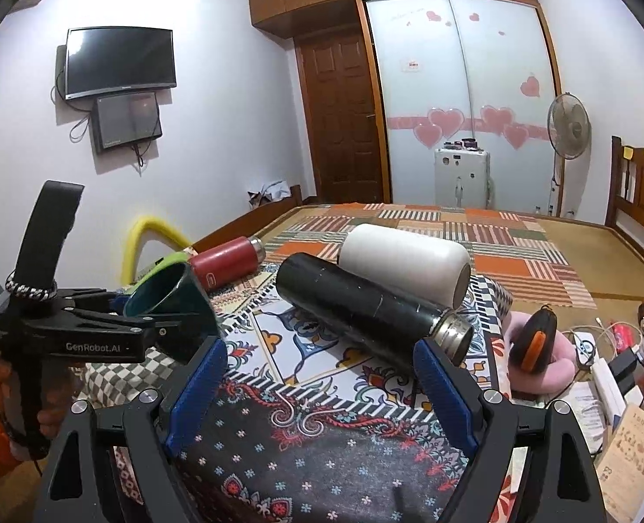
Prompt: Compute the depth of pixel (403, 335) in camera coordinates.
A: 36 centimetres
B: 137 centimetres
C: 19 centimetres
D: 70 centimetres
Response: C

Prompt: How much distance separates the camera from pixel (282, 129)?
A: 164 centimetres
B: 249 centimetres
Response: B

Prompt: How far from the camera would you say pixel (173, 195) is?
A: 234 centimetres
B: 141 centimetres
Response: B

